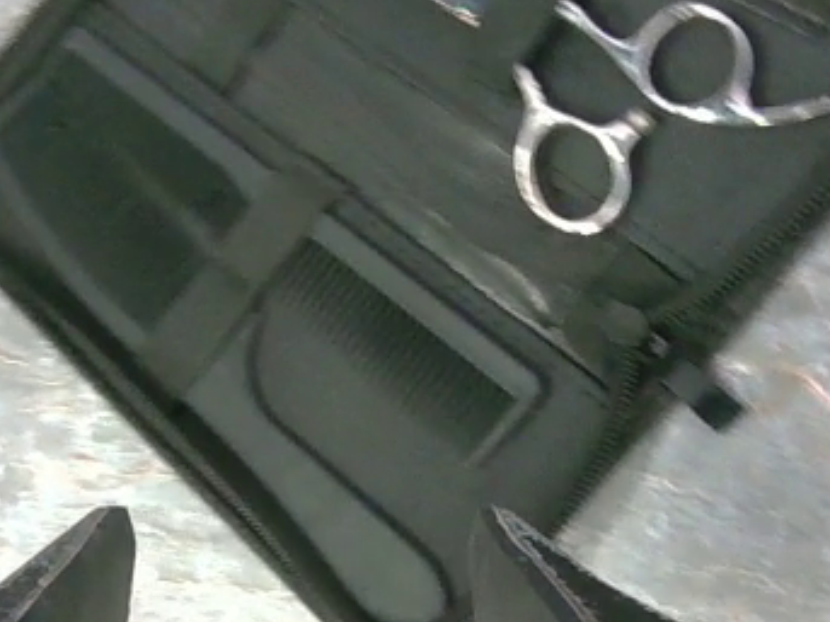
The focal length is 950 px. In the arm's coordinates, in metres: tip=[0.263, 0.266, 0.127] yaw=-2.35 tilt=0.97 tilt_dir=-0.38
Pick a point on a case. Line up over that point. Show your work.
Case: at (231, 165)
Where the gripper would land: (498, 482)
Gap right in the picture ≈ -0.077 m
Gap up in the picture ≈ 0.086 m
Picture right, in the arm's axes = (cos(yaw), sin(yaw)) = (cos(-2.35), sin(-2.35)) = (-0.703, -0.711)
Picture up, in the arm's axes = (-sin(yaw), cos(yaw)) = (0.711, -0.703)
Move = gap right × picture right + gap up × picture up = -0.077 × (-0.703, -0.711) + 0.086 × (0.711, -0.703) = (0.115, -0.006) m
New position = tip + move = (0.263, 0.266) + (0.115, -0.006) = (0.378, 0.260) m
Length of the move = √(0.115² + (-0.006)²) = 0.115 m
Already lined up (within 0.02 m)? 0.115 ≥ 0.02, so no
